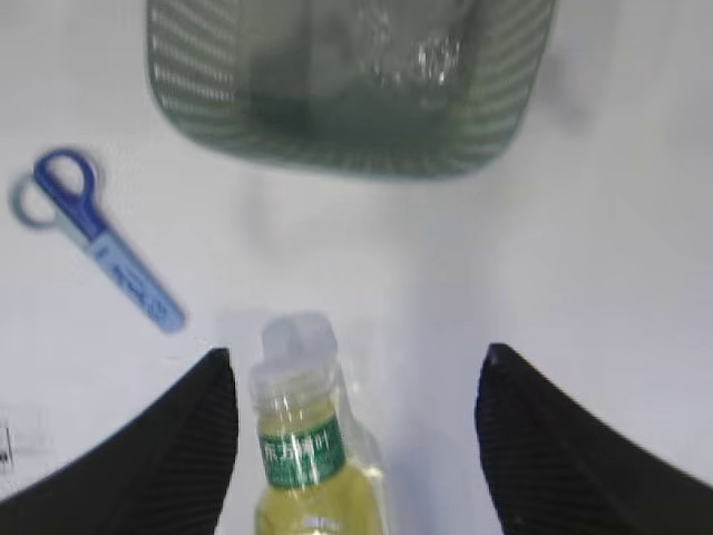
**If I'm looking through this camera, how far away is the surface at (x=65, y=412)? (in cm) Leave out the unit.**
31.7

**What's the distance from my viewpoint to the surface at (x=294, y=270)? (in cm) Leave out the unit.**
30.7

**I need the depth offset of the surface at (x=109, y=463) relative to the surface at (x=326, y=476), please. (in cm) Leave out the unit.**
-19.0

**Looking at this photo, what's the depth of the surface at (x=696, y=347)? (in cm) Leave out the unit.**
30.3

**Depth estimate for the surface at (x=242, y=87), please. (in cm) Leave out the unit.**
29.2

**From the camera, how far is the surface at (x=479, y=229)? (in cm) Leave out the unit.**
30.2

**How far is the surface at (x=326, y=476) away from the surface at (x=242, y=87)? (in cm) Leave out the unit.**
20.3

